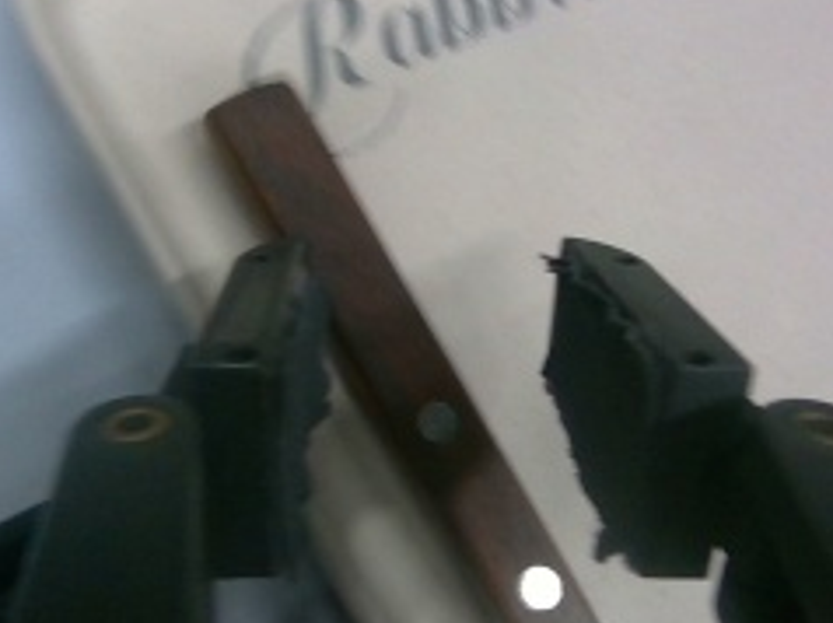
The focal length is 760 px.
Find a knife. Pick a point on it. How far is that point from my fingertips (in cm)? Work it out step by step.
Where the fingertips would meet: pixel (433, 321), depth ≈ 11.2 cm
Knife: pixel (397, 372), depth ≈ 10.6 cm
Forward = object depth - fingertip depth = 10.6 - 11.2 = -0.6 cm
Right of the fingertips ≈ -0.6 cm
Down from the fingertips ≈ 0.7 cm
Straight-line distance = √(forward² + right² + down²) = √((-0.6)² + (-0.6)² + 0.7²) = 1.1 cm
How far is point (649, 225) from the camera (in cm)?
14.7
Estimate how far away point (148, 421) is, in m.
0.071
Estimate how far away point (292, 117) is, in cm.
12.6
